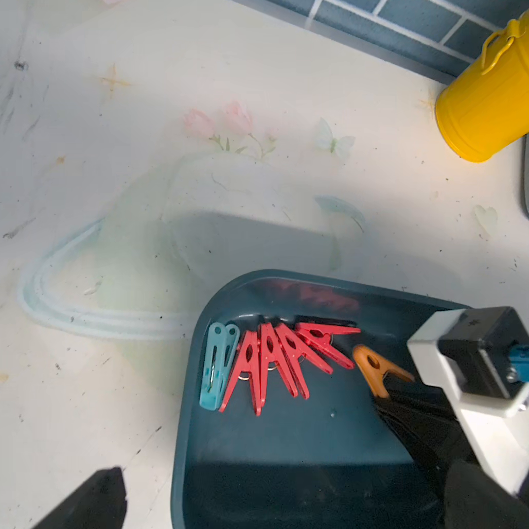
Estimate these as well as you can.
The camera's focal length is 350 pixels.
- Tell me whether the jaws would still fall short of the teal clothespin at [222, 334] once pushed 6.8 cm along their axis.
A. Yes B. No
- A
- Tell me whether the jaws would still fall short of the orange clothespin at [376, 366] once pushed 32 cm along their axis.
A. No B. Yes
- A
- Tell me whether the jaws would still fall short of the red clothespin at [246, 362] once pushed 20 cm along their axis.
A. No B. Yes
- A
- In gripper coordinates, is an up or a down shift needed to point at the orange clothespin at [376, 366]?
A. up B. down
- B
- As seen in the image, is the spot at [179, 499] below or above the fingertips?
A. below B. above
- A
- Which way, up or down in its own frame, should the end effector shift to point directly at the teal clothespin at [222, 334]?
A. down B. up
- A
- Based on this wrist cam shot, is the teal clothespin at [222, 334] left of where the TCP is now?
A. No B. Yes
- B
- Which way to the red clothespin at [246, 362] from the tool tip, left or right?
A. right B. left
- B
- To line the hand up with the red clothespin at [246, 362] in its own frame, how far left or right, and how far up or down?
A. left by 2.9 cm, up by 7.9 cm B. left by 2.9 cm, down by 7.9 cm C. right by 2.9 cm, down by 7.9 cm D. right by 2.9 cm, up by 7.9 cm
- B
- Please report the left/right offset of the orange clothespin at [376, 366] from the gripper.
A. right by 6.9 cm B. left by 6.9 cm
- A
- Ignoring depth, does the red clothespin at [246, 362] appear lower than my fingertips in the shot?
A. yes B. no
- B
